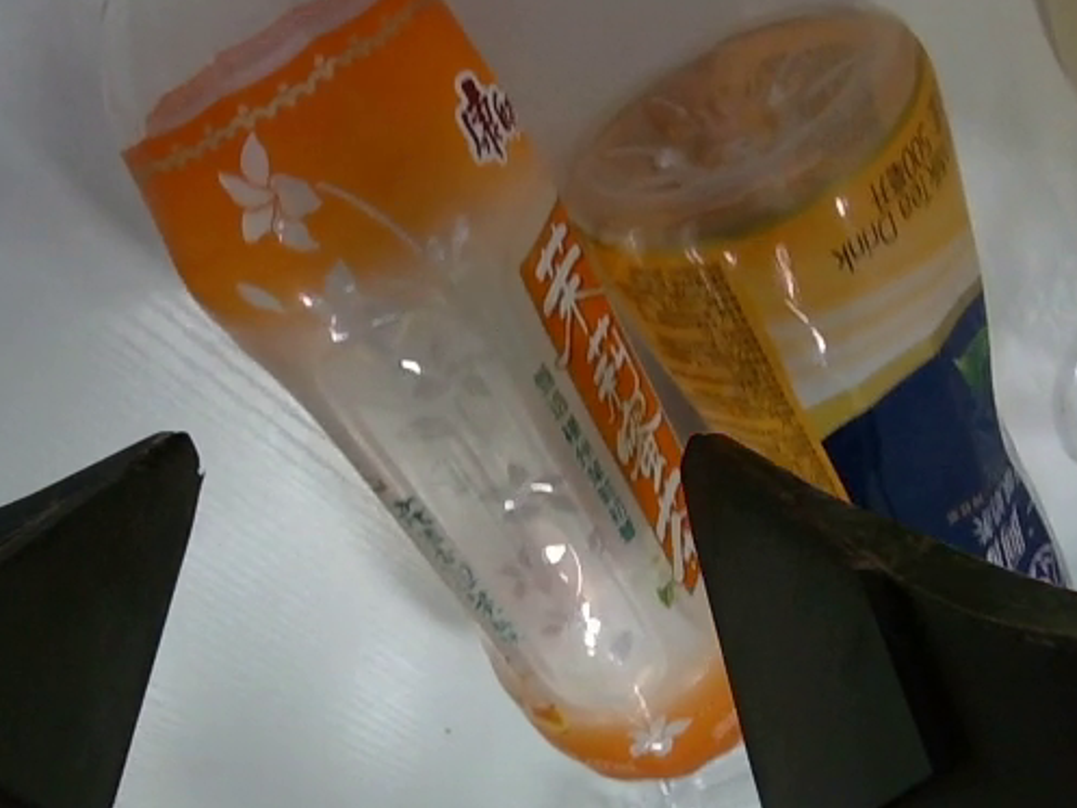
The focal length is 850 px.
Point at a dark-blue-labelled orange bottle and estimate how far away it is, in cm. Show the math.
Position in the image: (811, 304)
Edges: (663, 367), (979, 286)
Apparent size = √((979 - 663)² + (367 - 286)²) = 326 px
True size ≈ 5.6 cm
Distance from the camera = focal length × true size / apparent size = 850 × 5.6 / 326 = 14.6 cm
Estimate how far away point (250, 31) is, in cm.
11.1
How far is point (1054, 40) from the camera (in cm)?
18.6
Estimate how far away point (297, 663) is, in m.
0.24
